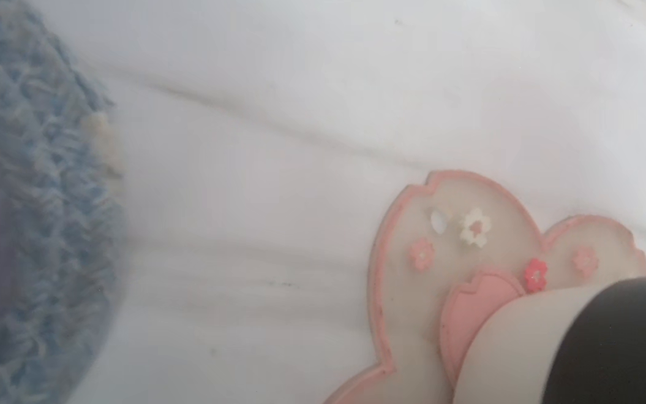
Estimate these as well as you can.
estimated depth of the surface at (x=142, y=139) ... 0.092 m
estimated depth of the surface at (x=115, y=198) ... 0.088 m
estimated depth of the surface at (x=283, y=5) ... 0.109 m
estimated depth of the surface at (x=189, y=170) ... 0.094 m
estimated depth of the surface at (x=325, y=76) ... 0.110 m
